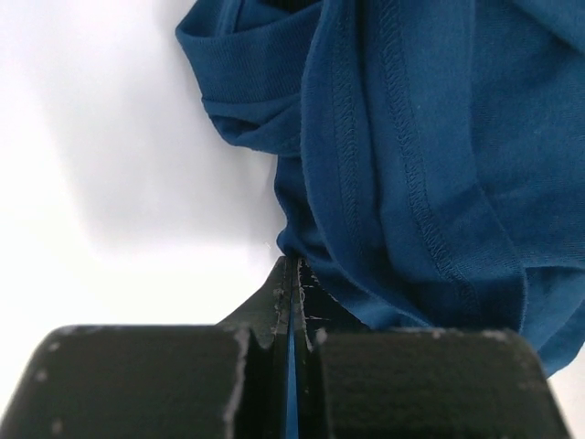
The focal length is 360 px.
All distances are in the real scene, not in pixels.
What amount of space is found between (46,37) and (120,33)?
0.079 ft

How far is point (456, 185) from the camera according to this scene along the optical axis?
115 mm

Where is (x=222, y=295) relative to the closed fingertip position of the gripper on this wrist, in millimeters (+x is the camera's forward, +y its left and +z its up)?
(18, 32, -17)

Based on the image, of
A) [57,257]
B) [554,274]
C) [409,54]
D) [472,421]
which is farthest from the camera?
[57,257]

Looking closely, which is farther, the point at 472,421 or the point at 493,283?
the point at 493,283

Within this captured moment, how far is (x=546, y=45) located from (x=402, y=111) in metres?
0.046

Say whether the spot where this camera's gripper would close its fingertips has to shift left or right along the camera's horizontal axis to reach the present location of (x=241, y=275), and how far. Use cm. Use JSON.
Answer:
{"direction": "left", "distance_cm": 2.3}

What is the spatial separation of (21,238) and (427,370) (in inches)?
6.63

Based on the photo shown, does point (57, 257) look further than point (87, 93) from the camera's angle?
Yes

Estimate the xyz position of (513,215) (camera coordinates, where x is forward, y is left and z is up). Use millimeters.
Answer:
(118, -73, 2)

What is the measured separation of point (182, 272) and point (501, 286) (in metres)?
0.126

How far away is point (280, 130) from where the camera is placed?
0.120m

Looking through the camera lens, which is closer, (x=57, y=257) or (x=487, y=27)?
(x=487, y=27)

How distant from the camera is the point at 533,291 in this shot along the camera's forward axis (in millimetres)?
125

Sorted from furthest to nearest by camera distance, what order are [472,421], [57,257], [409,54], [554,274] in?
1. [57,257]
2. [554,274]
3. [409,54]
4. [472,421]

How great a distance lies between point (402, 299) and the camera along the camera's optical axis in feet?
0.421

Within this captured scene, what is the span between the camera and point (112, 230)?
148 mm

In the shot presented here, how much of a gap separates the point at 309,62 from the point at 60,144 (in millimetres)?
98

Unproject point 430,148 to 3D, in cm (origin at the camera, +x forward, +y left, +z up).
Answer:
(11.1, -4.2, 2.3)

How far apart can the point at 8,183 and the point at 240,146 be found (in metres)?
0.090

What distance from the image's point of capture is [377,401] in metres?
0.030

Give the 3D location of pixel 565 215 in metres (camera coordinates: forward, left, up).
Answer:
(0.115, -0.088, 0.002)

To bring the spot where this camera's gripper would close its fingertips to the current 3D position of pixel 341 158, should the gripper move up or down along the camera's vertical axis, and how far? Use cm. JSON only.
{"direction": "up", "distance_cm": 3.9}

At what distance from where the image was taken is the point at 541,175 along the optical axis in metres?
0.116

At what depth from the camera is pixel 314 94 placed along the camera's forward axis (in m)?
0.108

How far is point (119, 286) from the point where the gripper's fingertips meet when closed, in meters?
0.079

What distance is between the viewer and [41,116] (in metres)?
0.128
